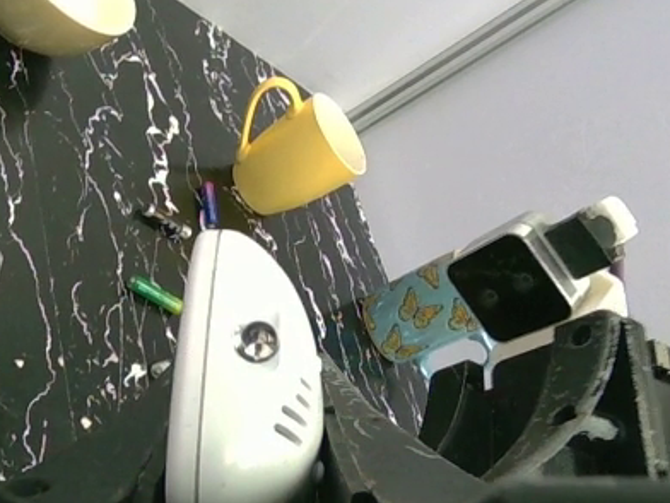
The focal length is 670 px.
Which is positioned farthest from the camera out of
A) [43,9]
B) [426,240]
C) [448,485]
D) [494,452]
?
[426,240]

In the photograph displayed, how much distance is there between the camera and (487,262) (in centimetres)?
27.8

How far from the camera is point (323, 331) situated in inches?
24.89

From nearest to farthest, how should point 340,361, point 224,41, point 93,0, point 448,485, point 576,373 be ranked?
point 448,485 < point 576,373 < point 93,0 < point 340,361 < point 224,41

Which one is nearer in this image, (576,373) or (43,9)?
(576,373)

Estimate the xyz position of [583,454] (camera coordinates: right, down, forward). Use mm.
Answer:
(74, 61, 204)

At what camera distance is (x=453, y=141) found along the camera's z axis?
0.910 m

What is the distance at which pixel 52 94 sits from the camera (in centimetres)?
44.6

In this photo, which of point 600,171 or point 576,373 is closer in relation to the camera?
point 576,373

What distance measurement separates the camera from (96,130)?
0.471 meters

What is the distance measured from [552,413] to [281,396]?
14.4 cm

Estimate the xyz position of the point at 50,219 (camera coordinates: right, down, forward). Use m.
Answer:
(-0.174, -0.020, 0.392)

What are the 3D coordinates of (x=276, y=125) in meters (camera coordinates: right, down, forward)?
(-0.052, -0.110, 0.588)

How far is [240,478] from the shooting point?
77mm

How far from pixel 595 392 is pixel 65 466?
165 millimetres

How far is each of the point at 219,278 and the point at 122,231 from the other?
14.81 inches

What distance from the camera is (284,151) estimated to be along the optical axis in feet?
1.890

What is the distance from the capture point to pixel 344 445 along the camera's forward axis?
0.301 ft

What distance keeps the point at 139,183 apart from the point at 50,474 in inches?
17.05

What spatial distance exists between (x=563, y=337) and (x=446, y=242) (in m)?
0.662

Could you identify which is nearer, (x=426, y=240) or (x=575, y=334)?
(x=575, y=334)

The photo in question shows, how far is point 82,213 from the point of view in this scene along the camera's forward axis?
419 millimetres

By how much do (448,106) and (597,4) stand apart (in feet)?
0.681
